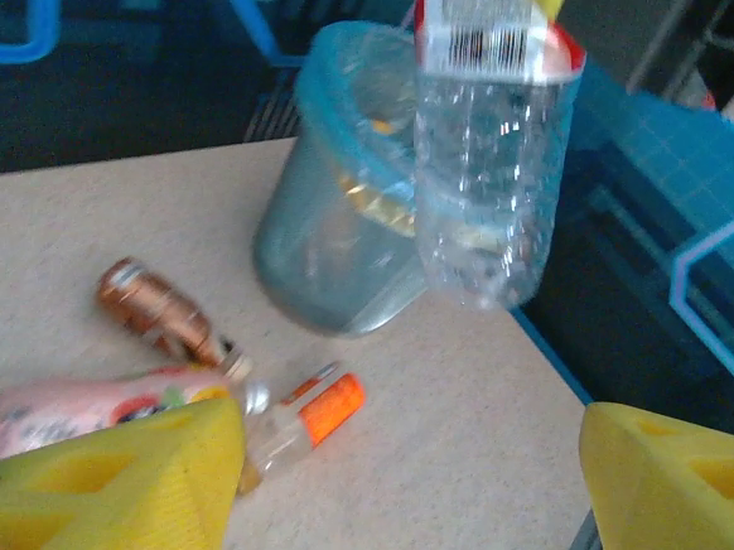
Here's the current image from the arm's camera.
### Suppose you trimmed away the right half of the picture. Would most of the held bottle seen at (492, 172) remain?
no

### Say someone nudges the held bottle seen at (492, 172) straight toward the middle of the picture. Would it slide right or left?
left

